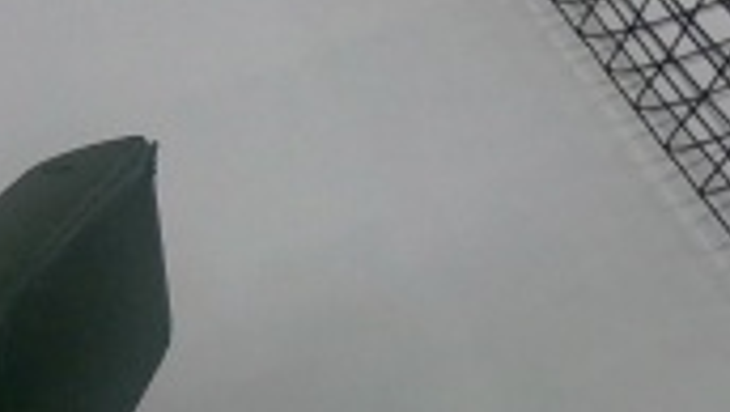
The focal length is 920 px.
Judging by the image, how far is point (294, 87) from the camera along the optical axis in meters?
0.220

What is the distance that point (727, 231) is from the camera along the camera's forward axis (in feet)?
0.656

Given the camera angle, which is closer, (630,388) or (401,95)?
(630,388)

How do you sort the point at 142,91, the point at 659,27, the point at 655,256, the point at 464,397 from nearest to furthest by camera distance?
1. the point at 464,397
2. the point at 655,256
3. the point at 142,91
4. the point at 659,27

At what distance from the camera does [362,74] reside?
22.4 cm

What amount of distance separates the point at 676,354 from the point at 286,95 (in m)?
0.105

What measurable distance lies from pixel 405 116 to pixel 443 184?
21 millimetres

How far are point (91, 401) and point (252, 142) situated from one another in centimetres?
12.5

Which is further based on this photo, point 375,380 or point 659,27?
point 659,27

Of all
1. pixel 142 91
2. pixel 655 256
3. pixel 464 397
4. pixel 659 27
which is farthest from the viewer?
pixel 659 27

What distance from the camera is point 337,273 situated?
7.49 inches

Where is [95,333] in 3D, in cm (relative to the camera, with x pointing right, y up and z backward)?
(-2.5, -1.2, -8.9)

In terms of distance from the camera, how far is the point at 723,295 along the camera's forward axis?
0.191 m

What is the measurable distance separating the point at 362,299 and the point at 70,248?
0.108m

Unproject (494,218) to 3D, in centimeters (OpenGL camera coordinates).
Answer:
(2.9, -0.3, -20.0)

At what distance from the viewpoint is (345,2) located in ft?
0.781

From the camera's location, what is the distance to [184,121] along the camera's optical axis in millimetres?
212

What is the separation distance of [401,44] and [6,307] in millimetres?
168

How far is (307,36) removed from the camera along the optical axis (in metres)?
0.231

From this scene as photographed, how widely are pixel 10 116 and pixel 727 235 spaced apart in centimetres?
16.2

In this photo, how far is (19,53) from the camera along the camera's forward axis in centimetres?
22.3

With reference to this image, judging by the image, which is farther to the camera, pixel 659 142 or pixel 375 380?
pixel 659 142

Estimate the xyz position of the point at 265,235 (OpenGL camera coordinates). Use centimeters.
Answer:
(-2.0, -0.6, -19.5)
